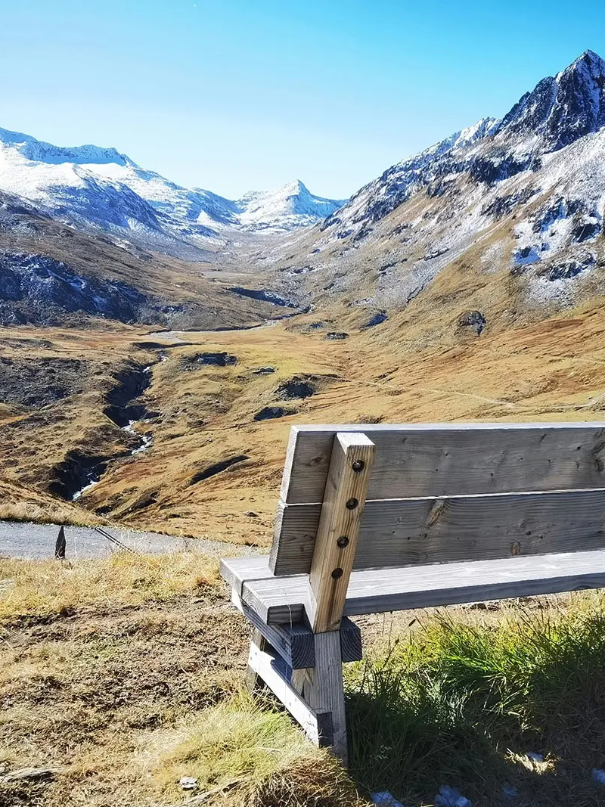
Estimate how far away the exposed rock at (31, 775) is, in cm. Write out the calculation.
Opposite edges: (0, 776), (57, 773)
Real span: about 28.7 cm
Apparent span = sqrt((57 - 0)^2 + (776 - 773)^2) = 57 px
Focal length: about 710 px
Depth = focal length * real span / apparent span = 710 * 28.7 / 57 = 357.5 cm
